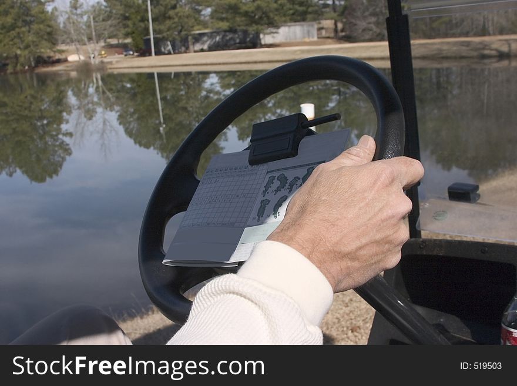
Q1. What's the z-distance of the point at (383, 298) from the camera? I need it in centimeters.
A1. 104.8 centimeters

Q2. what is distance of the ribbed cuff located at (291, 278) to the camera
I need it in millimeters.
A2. 829 millimeters

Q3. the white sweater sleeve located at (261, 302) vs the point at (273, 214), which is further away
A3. the point at (273, 214)

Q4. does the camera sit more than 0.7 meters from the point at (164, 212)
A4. yep

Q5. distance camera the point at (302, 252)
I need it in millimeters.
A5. 861 millimeters

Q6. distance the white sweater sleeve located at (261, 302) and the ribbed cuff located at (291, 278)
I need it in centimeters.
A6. 4.6 centimeters

